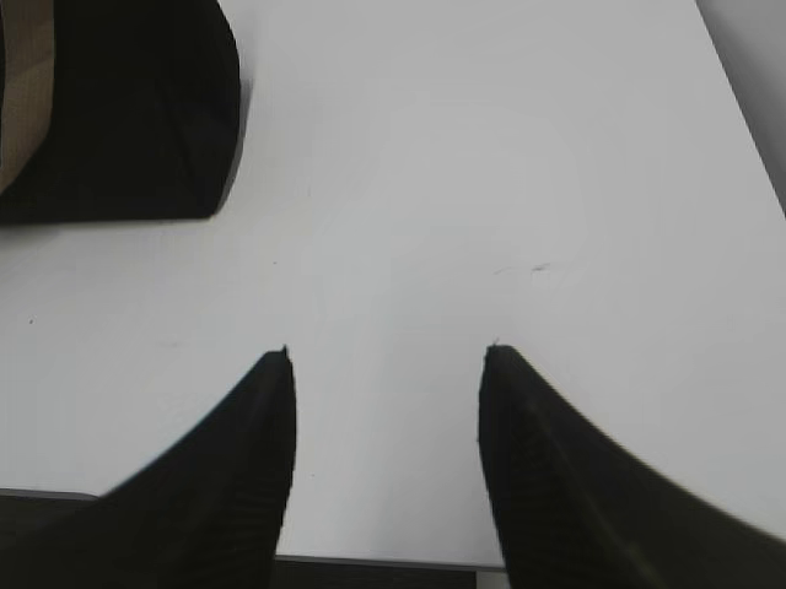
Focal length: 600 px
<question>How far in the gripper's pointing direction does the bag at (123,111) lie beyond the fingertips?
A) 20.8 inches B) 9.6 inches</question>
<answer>B</answer>
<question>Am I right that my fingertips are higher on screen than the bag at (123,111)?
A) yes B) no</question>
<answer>B</answer>
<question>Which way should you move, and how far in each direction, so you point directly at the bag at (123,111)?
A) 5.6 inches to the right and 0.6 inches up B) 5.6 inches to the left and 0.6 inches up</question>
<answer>B</answer>
